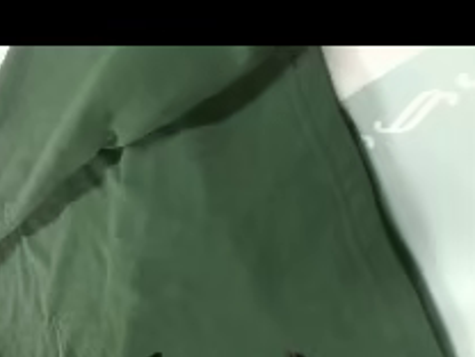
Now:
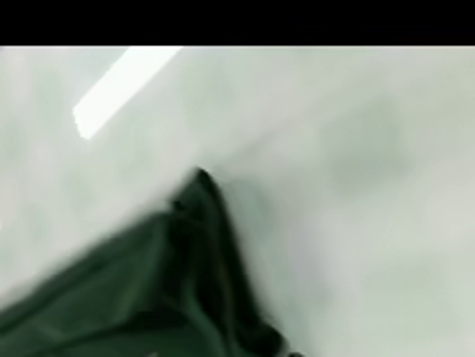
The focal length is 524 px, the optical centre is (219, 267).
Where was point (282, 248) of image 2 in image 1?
out of view
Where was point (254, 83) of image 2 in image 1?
out of view
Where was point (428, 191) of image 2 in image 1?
out of view
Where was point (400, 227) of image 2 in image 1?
out of view
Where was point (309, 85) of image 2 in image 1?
out of view
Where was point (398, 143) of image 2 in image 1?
out of view
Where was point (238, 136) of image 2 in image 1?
out of view
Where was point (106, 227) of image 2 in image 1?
out of view
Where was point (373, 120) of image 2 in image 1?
out of view
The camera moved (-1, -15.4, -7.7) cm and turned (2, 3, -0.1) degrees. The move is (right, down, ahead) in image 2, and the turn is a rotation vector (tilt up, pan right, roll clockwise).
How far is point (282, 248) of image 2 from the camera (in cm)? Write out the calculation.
In image 1: out of view, so can't triangulate
Estimated depth ≈ 28.4 cm
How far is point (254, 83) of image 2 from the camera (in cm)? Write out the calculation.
In image 1: out of view, so can't triangulate
Estimated depth ≈ 27.3 cm
